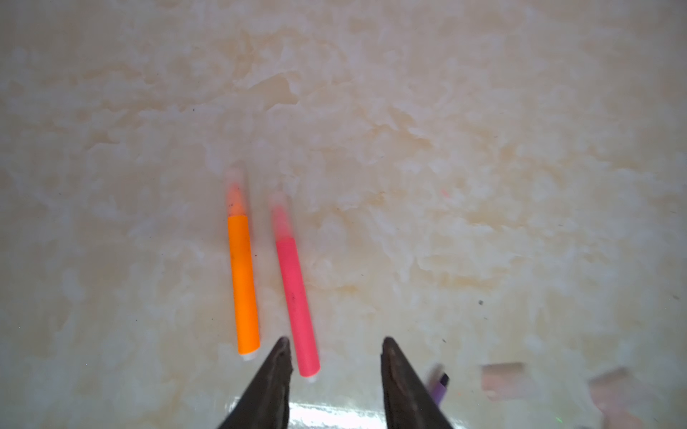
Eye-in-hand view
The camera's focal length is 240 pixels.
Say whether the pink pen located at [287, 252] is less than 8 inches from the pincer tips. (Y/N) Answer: Y
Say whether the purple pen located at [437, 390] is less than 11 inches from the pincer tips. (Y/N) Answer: Y
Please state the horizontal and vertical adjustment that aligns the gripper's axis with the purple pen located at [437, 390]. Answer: 3.1 inches to the right, 4.1 inches down
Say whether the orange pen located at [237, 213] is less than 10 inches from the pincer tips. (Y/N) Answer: Y
